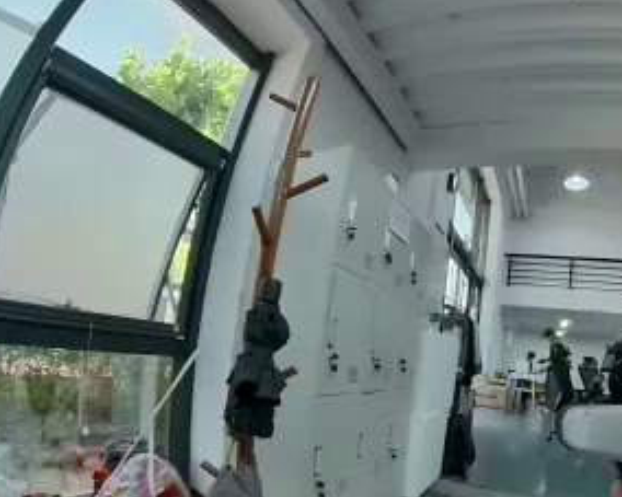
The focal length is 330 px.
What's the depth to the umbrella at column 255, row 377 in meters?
It's roughly 0.50 m from the lens.
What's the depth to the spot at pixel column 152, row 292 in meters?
It's roughly 1.59 m from the lens.
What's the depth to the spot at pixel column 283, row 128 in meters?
It's roughly 1.57 m from the lens.
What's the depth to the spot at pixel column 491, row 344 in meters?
It's roughly 4.98 m from the lens.
